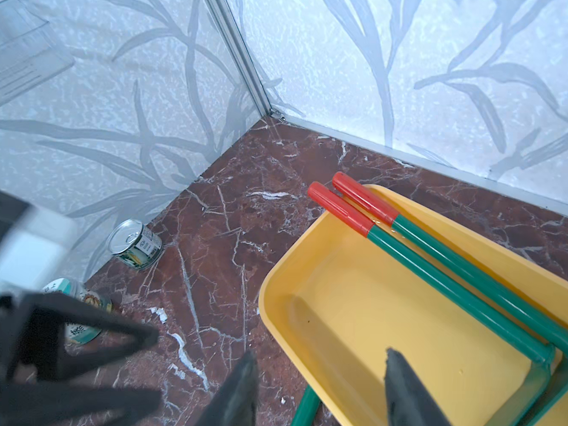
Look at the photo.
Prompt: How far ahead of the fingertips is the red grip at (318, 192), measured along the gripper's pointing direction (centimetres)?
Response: 32.5 centimetres.

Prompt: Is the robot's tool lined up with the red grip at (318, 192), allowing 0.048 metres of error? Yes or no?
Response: no

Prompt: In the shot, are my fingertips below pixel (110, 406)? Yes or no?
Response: No.

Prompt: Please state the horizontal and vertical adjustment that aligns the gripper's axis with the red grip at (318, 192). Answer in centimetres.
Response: Left by 0.4 centimetres, then down by 9.6 centimetres.

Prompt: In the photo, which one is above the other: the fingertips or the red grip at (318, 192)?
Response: The red grip at (318, 192).

